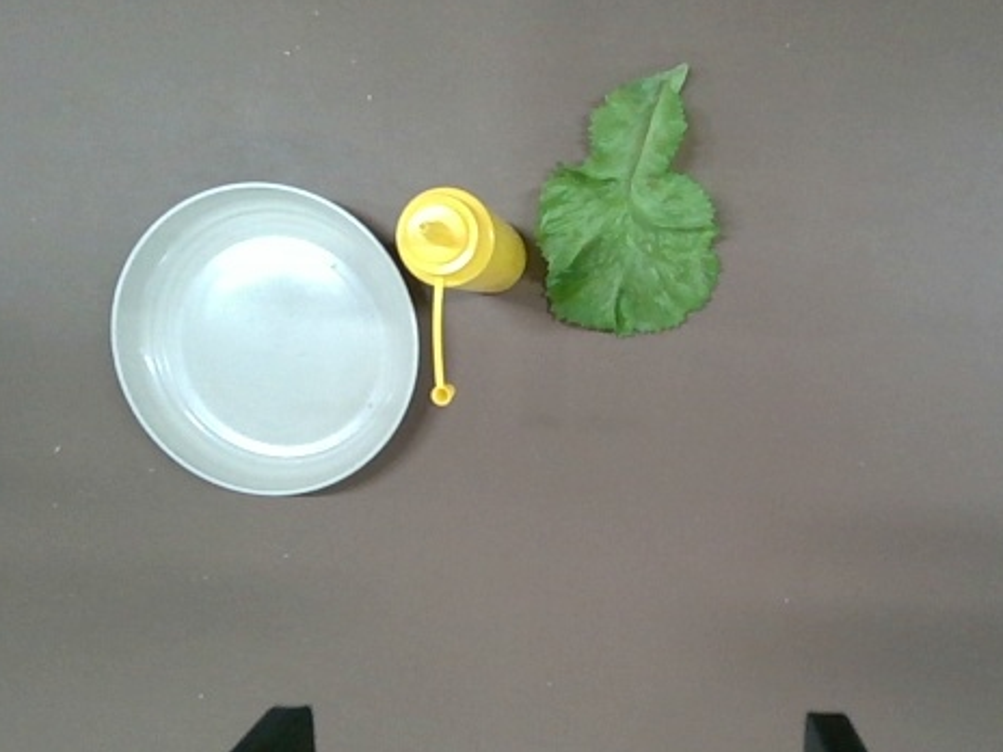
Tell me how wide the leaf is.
103 millimetres.
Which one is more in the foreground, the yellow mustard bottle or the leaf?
The yellow mustard bottle.
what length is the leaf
144 millimetres.
